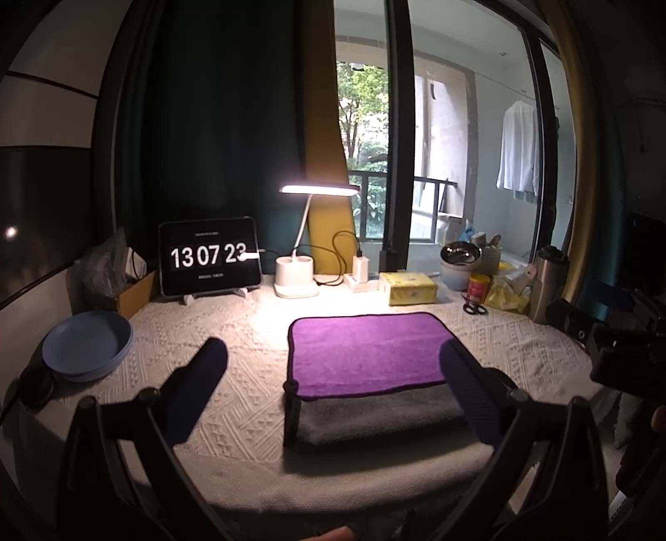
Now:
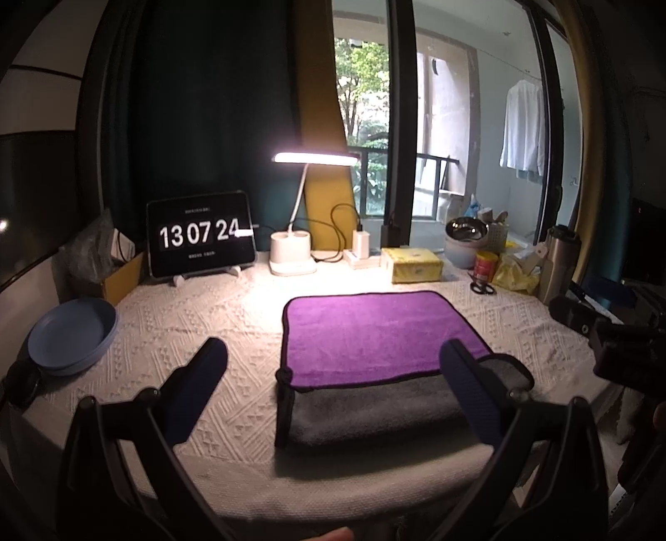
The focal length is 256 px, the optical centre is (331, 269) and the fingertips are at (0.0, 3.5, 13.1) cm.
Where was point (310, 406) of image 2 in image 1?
[315, 413]
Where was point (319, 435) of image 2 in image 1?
[323, 436]
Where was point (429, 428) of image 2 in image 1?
[421, 431]
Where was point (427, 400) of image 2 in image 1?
[419, 408]
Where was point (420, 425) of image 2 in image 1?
[412, 429]
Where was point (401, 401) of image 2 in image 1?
[395, 409]
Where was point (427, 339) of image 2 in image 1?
[421, 356]
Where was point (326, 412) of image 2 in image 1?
[329, 418]
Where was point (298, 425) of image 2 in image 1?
[305, 427]
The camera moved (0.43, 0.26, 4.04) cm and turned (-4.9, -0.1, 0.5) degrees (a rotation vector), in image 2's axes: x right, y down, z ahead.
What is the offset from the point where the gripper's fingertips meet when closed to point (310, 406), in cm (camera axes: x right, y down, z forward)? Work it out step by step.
In image 1: (315, 413)
Lens distortion: too large to triangulate
Estimated depth ≈ 23.2 cm
Right of the camera ≈ -2.1 cm
Down from the camera ≈ 14.0 cm
From the fingertips = (right, down, depth) − fingertips = (-2.1, 14.0, 23.2) − (0.0, 3.5, 13.1) = (-2.1, 10.5, 10.1) cm
Between the fingers? no
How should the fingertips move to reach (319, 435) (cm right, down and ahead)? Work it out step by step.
In image 1: (323, 436)
Lens distortion: too large to triangulate
Estimated depth ≈ 19.3 cm
Right of the camera ≈ -1.0 cm
Down from the camera ≈ 14.8 cm
From the fingertips = (right, down, depth) − fingertips = (-1.0, 14.8, 19.3) − (0.0, 3.5, 13.1) = (-1.0, 11.3, 6.2) cm
Between the fingers? no
